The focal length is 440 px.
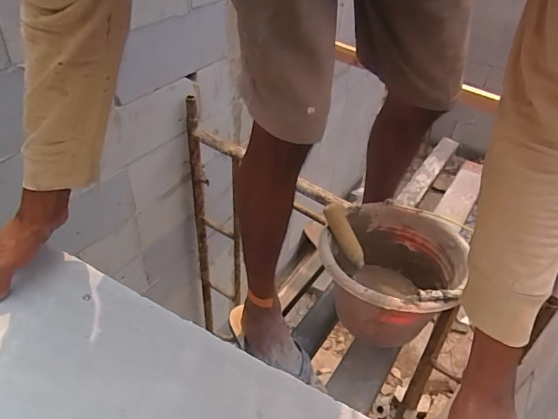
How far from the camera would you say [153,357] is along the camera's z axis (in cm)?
50.3

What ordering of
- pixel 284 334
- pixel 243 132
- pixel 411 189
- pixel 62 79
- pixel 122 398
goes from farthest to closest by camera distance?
pixel 243 132
pixel 411 189
pixel 284 334
pixel 122 398
pixel 62 79

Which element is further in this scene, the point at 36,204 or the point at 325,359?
the point at 325,359

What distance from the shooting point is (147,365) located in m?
0.500

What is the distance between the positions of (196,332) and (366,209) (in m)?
0.574

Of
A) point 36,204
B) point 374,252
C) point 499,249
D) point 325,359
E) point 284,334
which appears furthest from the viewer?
point 325,359

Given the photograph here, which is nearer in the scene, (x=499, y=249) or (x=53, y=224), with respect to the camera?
(x=499, y=249)

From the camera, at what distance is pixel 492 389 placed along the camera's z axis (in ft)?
1.282

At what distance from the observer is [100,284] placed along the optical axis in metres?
0.563

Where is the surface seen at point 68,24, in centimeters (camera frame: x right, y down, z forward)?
(-19.1, -16.8, 39.8)

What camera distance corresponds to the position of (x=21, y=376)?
0.490 metres

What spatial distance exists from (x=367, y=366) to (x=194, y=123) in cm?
115.5

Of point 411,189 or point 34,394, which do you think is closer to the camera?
point 34,394

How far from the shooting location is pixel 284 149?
0.651 m

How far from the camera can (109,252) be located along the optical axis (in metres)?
1.571

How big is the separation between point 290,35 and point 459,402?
42.5 cm

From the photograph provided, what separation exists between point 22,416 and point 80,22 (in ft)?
1.319

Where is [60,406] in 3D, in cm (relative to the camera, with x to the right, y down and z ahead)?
(-23.4, 21.1, 47.0)

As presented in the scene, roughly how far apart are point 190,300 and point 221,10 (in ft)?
4.801

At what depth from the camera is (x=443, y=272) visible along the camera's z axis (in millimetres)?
943

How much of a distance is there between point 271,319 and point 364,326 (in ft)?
0.601

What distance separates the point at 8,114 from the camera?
3.454ft

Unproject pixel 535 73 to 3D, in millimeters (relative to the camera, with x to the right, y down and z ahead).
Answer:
(191, -101, 327)
